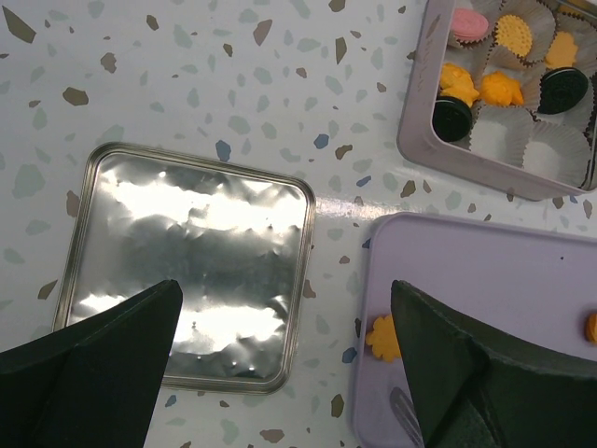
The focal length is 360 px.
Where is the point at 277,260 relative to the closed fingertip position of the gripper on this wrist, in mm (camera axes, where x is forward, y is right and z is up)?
(169, -15, -5)

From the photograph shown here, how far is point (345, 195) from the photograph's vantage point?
1.100ft

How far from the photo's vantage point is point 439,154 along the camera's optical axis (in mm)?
317

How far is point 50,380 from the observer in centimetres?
7.0

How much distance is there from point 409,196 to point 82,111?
0.960 ft

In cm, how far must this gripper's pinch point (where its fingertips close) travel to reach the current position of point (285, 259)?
17.1

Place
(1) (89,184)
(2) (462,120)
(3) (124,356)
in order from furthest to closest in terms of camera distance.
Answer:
1. (2) (462,120)
2. (1) (89,184)
3. (3) (124,356)

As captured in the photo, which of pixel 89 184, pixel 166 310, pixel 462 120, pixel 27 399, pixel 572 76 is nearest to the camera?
pixel 27 399

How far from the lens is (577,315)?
0.382 meters

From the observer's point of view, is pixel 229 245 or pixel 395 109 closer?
pixel 229 245

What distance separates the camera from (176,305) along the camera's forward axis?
0.143m

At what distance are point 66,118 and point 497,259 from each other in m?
0.411

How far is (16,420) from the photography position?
0.062m

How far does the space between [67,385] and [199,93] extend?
281 millimetres

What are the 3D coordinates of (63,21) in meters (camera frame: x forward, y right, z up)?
(0.291, -0.194, 0.166)

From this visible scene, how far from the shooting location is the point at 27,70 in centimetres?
28.3

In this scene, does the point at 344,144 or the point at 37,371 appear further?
the point at 344,144

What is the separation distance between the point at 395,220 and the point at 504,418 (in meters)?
0.283

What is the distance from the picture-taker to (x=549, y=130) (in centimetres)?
35.8

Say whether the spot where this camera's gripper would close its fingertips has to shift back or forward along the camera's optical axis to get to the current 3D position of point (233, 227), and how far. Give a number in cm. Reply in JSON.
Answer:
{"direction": "forward", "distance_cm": 16.2}

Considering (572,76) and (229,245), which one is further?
(572,76)

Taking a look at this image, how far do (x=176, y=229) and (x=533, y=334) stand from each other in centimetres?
36.4

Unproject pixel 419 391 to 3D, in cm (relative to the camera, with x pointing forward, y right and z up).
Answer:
(11.4, 3.6, -5.2)

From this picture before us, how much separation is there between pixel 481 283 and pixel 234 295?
241 mm

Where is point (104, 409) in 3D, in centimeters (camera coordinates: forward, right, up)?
(9.0, -5.0, -4.6)

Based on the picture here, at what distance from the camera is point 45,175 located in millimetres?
282

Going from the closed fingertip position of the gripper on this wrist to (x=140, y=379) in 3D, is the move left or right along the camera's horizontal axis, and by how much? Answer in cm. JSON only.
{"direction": "left", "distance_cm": 4.2}
